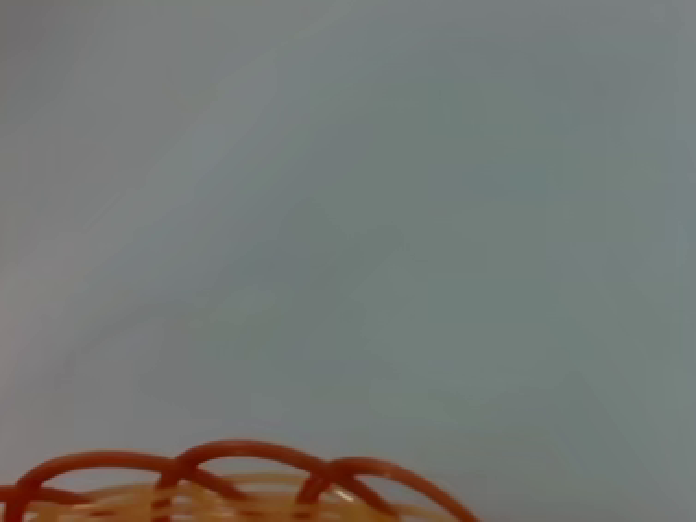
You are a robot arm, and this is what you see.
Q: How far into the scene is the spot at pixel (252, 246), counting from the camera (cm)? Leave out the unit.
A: 31.3
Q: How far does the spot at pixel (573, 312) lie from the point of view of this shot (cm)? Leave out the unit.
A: 27.8
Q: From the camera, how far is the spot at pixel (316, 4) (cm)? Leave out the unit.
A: 35.0
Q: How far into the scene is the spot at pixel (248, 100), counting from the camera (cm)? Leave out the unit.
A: 33.9
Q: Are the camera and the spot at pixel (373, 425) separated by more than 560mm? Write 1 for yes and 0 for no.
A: 0
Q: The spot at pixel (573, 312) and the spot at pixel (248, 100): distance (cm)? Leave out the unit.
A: 12.1
